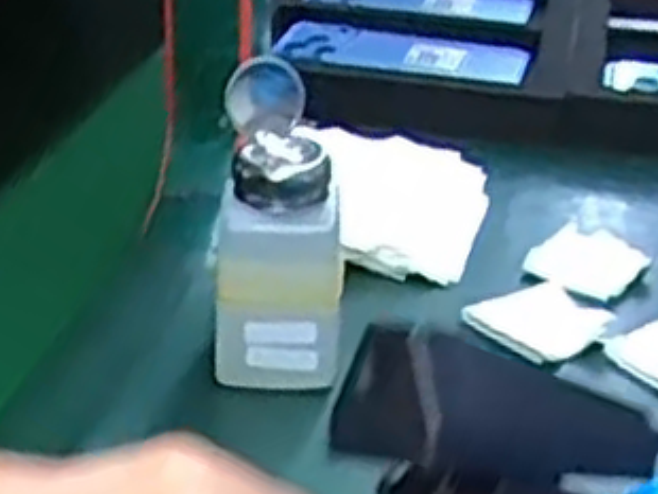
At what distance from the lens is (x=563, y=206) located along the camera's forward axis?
2.421 ft

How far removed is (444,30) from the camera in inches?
36.16

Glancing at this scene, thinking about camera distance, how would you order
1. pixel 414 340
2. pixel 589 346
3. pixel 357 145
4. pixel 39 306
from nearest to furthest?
pixel 414 340, pixel 589 346, pixel 39 306, pixel 357 145

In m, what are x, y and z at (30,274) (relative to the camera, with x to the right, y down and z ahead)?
(-0.151, 0.014, 0.686)

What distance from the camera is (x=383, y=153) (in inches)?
29.67

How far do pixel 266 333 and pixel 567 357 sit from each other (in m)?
0.139

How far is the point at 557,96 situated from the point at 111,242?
0.925 feet

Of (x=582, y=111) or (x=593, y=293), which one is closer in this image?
(x=593, y=293)

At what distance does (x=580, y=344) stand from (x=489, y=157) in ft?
0.624

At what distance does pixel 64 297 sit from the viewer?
2.213ft

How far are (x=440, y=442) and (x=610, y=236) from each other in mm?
452

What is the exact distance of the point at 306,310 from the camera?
562mm

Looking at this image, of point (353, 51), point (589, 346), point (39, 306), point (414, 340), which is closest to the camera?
point (414, 340)

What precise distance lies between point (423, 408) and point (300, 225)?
0.280 meters

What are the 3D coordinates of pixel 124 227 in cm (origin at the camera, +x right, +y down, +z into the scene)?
(-10.6, -1.0, 70.2)

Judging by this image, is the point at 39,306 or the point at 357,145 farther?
the point at 357,145

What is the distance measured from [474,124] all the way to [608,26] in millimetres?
180

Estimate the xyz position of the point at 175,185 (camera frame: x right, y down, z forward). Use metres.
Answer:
(-0.079, -0.031, 0.693)

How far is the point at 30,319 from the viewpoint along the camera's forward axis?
0.672 metres

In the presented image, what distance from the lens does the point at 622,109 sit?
0.796 metres

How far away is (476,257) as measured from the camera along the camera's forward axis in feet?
2.200

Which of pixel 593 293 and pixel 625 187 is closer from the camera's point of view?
pixel 593 293

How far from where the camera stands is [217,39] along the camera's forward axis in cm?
67.5
